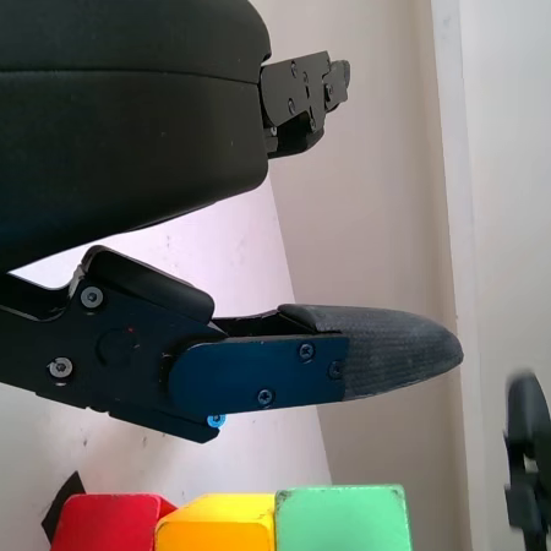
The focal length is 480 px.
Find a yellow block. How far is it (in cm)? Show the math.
Location: (212, 544)
Endpoints: (156, 541), (274, 541)
Size in the image = 274 - 156 = 118 px
Real size ≈ 4.2 cm
Depth = focal length · real size / size in the image = 480 · 4.2 / 118 = 17.1 cm
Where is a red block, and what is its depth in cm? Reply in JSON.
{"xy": [103, 539], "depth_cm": 17.5}
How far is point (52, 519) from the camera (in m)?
0.193
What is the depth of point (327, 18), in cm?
58.1
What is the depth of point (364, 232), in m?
0.664
